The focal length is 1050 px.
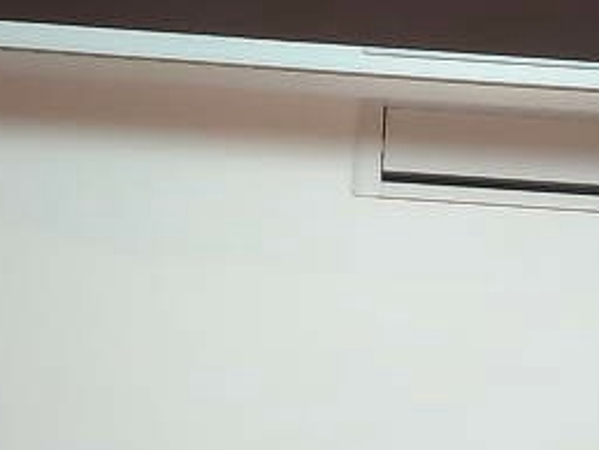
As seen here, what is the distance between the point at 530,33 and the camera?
1.985 ft

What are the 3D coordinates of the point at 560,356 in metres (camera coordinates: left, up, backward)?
(-0.099, -0.050, -0.395)

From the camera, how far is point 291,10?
2.015 feet

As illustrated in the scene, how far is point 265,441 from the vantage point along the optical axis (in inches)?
13.86

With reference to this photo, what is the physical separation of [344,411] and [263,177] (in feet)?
0.591

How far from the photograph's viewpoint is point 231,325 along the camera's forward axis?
0.410 metres

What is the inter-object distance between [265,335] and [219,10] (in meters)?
0.275

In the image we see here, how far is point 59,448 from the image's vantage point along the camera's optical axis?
350mm

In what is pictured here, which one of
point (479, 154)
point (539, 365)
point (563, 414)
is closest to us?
point (563, 414)

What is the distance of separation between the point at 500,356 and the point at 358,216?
0.116 metres

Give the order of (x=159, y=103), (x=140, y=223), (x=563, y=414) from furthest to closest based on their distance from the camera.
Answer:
1. (x=159, y=103)
2. (x=140, y=223)
3. (x=563, y=414)

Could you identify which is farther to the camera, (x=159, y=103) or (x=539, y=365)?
(x=159, y=103)

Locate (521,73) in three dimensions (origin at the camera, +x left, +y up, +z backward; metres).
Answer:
(-0.136, 0.094, -0.636)

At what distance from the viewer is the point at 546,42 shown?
1.995 feet

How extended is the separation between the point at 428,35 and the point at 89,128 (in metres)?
0.201

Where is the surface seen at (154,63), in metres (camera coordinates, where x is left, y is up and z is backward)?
(0.087, 0.098, -0.644)

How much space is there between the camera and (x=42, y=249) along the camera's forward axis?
45.6 centimetres

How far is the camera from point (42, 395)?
37.3 centimetres

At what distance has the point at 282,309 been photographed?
420 millimetres

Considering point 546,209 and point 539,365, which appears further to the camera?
point 546,209

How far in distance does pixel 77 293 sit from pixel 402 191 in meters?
0.165

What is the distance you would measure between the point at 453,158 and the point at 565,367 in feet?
0.585
